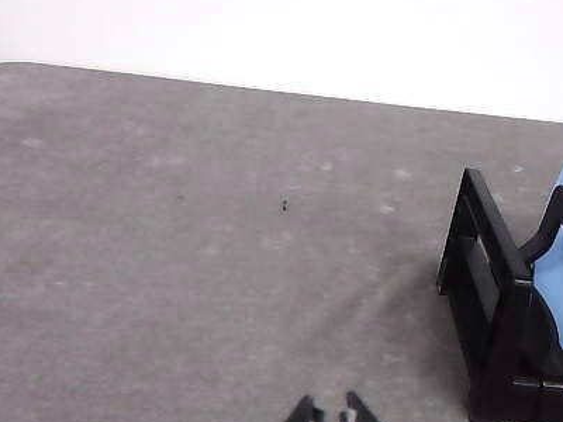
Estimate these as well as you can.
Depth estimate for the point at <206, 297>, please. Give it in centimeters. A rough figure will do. 37 cm
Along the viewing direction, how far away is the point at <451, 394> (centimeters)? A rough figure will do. 31 cm
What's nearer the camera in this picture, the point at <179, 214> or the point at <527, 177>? the point at <179, 214>
